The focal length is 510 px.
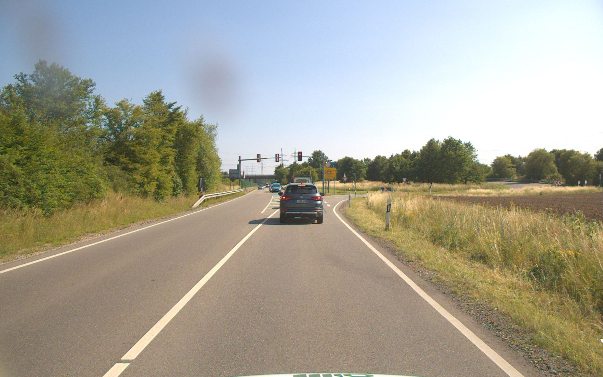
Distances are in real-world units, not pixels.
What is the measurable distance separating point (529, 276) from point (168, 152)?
30.2 metres

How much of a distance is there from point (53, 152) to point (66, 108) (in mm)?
11066

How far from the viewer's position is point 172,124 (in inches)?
1444

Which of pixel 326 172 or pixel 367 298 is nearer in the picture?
pixel 367 298

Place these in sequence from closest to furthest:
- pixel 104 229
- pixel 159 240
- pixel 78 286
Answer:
pixel 78 286 → pixel 159 240 → pixel 104 229

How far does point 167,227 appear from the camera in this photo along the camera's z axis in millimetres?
18264

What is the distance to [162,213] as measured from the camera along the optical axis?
25865 mm

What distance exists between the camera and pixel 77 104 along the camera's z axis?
2807cm

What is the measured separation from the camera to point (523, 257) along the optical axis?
995 cm

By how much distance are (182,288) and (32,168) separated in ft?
38.1

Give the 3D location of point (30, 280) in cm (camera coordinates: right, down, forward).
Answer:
(-439, 144, 807)

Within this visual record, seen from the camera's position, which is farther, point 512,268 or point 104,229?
point 104,229

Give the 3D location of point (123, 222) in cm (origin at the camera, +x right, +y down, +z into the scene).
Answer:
(-718, 138, 1993)

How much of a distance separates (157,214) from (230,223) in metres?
6.62

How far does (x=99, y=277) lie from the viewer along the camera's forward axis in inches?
330

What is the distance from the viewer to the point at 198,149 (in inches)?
2145

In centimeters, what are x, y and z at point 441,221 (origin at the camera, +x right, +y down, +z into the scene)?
(487, 122, 1830)

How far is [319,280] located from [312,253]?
319 cm

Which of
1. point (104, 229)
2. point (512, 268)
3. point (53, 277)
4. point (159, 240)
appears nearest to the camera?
point (53, 277)

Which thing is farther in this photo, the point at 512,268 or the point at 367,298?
the point at 512,268

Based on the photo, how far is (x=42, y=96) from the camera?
27.5 meters

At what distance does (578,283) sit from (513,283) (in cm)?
94

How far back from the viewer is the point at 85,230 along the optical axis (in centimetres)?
1622
